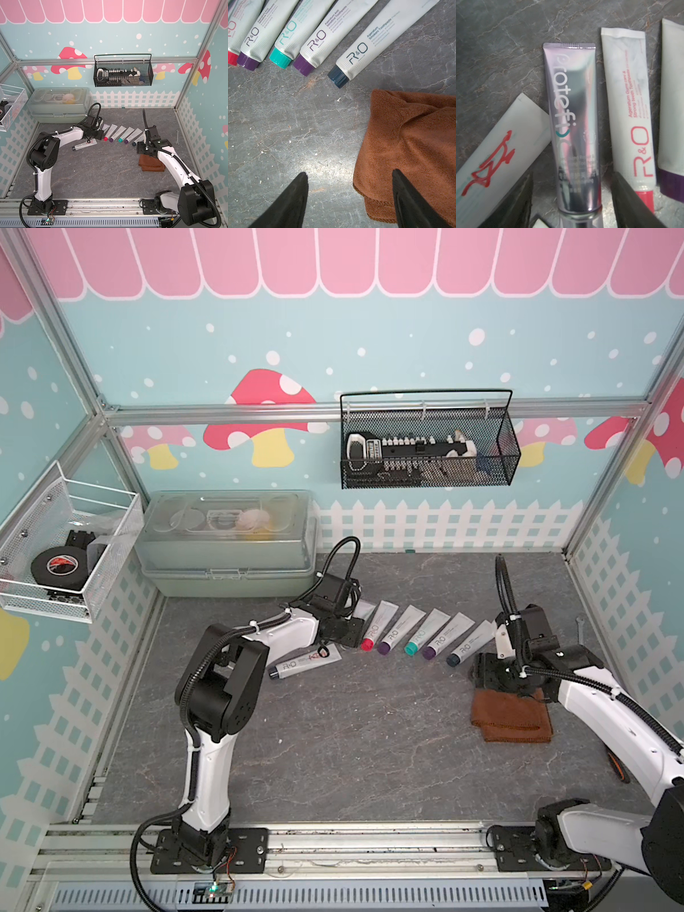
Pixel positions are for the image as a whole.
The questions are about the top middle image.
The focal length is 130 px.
the brown cloth located at x=435, y=142 distance (gripper tips) ... 0.12 m
